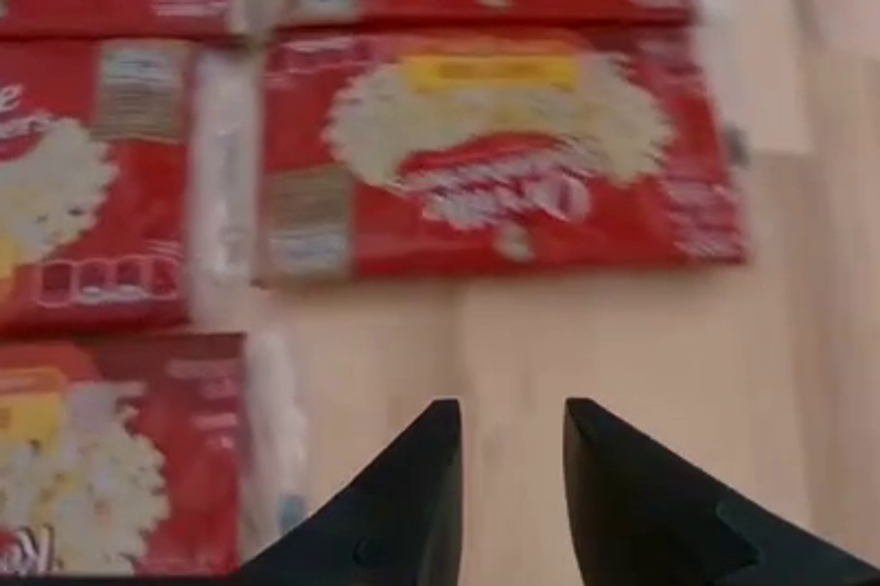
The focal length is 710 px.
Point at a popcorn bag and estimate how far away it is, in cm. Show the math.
Position in the image: (513, 154)
Endpoints: (261, 159), (721, 142)
Apparent size = sqrt((721 - 261)^2 + (159 - 142)^2) = 460 px
Real size ≈ 15.9 cm
Distance = focal length * real size / apparent size = 710 * 15.9 / 460 = 24.5 cm
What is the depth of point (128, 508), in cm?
19.5
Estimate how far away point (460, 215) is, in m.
0.229
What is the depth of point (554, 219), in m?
0.232
